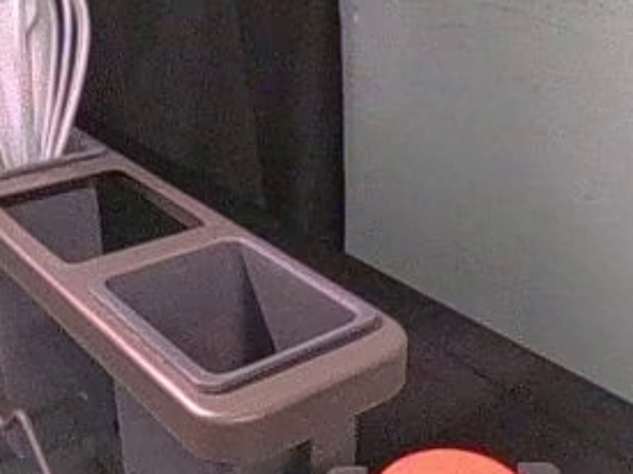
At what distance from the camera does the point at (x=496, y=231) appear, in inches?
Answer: roughly 35.7 in
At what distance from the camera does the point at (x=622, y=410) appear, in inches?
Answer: roughly 17.9 in
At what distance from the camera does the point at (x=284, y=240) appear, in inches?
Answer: roughly 24.9 in
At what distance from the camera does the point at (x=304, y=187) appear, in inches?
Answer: roughly 41.5 in
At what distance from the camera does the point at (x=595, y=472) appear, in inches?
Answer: roughly 16.4 in
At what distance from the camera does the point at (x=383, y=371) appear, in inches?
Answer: roughly 8.6 in
